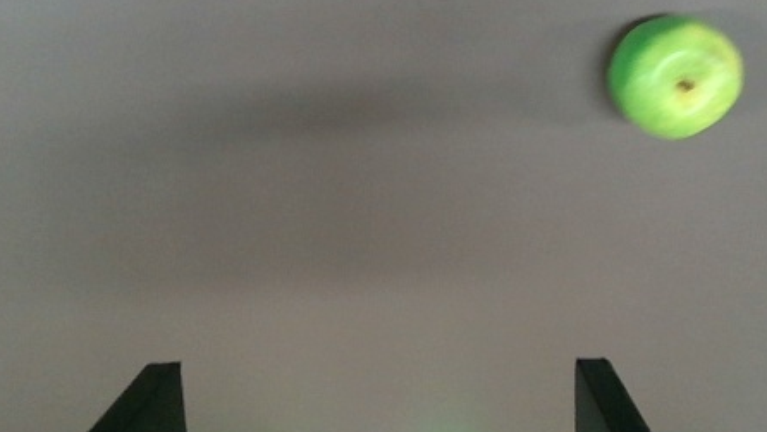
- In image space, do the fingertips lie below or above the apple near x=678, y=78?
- The fingertips appear below the apple near x=678, y=78 in the picture.
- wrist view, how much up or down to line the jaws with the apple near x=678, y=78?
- A correction of 6.2 centimetres up.
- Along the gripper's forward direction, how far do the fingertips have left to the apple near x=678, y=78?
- 26.5 centimetres from the fingertips.
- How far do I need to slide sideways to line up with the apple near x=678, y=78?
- Approximately 17.5 centimetres to the right.
